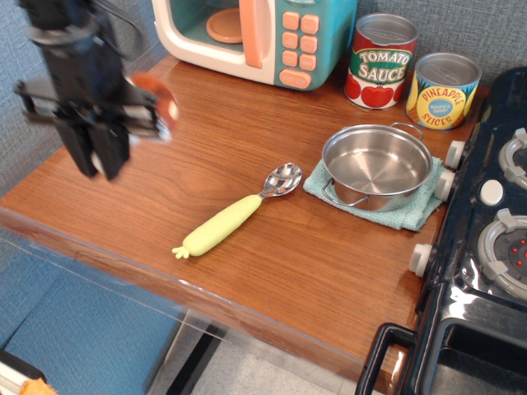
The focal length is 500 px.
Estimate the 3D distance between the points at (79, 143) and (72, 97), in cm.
3.7
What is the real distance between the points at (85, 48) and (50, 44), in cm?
2.0
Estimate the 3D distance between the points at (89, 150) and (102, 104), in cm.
5.1
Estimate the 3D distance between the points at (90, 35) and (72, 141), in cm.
8.2
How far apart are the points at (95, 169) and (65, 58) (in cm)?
9.5
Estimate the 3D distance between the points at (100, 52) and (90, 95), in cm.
2.8
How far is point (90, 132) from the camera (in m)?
0.36
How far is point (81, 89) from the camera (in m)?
0.32
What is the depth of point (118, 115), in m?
0.34
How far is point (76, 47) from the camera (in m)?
0.29
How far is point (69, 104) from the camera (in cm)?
32.8
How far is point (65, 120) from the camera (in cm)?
34.0
